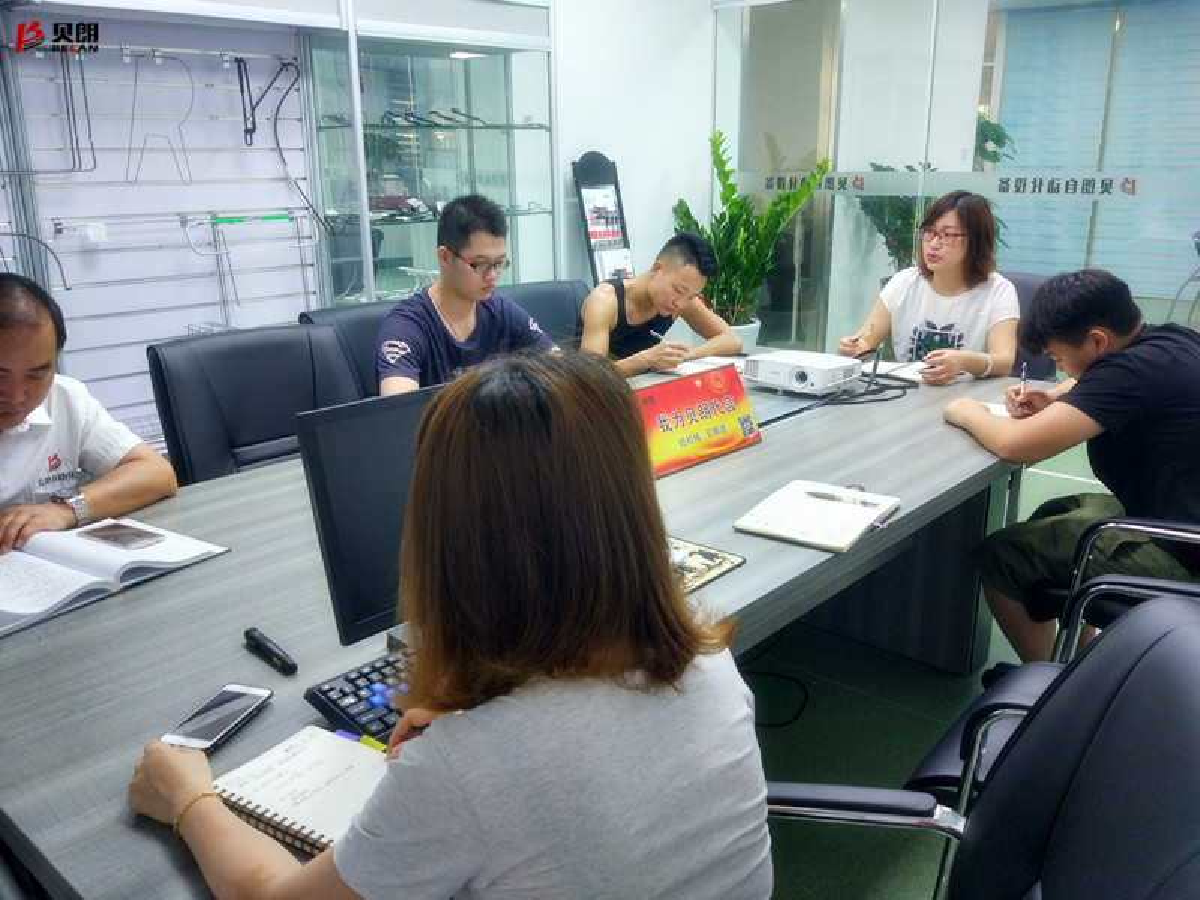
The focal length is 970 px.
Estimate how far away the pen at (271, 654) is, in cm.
132.5
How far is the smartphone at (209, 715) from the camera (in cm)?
116.6
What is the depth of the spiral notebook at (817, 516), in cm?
178.8
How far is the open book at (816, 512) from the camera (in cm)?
178.8
